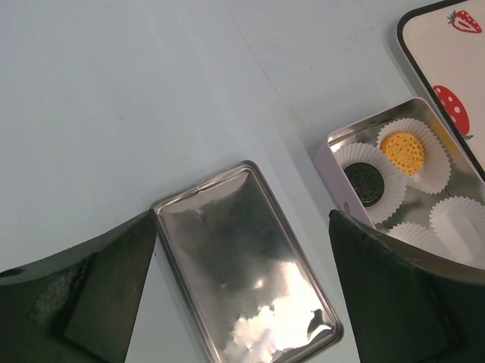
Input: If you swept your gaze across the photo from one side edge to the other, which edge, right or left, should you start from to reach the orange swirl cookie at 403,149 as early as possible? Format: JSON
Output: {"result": "right"}
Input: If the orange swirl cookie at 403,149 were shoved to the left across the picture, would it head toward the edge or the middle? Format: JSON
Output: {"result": "the middle"}
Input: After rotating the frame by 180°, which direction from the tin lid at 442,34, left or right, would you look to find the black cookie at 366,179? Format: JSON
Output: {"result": "right"}
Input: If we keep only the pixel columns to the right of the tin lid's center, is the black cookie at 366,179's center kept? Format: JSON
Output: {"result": "no"}
